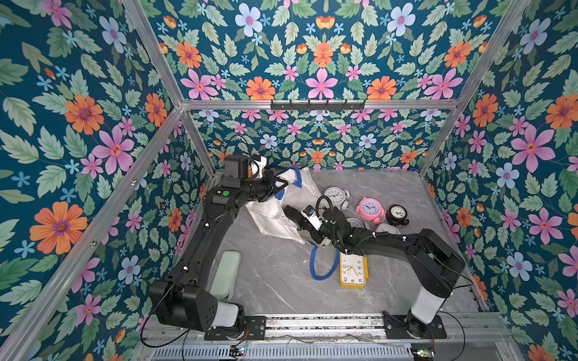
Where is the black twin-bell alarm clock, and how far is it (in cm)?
(395, 215), 100.7 cm
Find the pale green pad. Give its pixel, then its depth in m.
(225, 276), 0.847 m
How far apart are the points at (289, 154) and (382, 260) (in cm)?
68.9
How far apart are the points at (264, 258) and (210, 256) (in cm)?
47.0
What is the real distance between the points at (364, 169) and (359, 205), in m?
0.308
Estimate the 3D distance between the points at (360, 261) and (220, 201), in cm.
60.9
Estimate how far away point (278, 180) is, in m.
0.725
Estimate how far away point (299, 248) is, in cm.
95.5
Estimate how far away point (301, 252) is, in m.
0.938
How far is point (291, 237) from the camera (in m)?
0.814
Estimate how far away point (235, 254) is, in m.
0.888
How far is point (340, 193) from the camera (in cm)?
108.1
